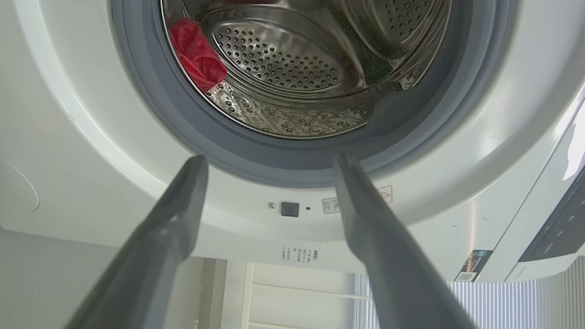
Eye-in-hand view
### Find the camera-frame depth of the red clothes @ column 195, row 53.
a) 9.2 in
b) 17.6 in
b

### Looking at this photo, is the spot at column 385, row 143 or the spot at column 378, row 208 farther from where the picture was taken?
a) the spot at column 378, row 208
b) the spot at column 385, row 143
b

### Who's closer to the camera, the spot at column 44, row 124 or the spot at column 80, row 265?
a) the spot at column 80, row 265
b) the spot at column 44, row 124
b

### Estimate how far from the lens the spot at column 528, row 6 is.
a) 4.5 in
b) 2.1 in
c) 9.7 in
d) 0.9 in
c

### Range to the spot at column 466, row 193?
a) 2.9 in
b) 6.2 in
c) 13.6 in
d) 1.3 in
c

